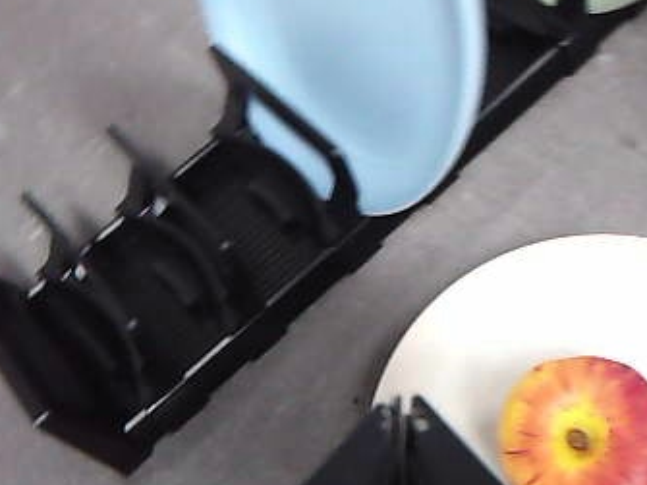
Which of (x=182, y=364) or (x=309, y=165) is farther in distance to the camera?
(x=309, y=165)

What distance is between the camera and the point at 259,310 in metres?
0.435

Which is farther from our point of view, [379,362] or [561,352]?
[379,362]

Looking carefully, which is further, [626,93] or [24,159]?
[24,159]

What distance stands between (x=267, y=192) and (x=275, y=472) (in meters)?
0.148

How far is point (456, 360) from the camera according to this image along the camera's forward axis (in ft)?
1.321

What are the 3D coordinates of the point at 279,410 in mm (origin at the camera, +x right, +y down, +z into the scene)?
(-21, 82, 430)

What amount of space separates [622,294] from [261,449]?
0.185 m

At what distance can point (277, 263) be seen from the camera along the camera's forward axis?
17.82 inches

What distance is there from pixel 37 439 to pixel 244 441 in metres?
0.112

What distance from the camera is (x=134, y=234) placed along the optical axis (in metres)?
0.486

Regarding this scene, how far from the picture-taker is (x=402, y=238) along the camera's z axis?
45.7 centimetres

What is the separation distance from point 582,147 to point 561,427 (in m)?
0.185

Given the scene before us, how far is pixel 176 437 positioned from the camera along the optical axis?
1.441ft

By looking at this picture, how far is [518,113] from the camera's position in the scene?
47.0 cm

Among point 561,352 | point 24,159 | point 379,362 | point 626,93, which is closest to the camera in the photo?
point 561,352

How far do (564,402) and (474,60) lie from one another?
0.461ft

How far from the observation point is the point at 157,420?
0.432 m

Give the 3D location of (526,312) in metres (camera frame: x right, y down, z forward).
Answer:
(0.094, 0.032, 0.402)

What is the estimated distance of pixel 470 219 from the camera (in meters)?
0.451

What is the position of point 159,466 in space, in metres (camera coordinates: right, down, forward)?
(-0.079, 0.109, 0.434)

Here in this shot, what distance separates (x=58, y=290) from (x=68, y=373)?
6.1 cm

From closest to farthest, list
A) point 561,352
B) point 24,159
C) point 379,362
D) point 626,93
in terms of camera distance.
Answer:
point 561,352 < point 379,362 < point 626,93 < point 24,159
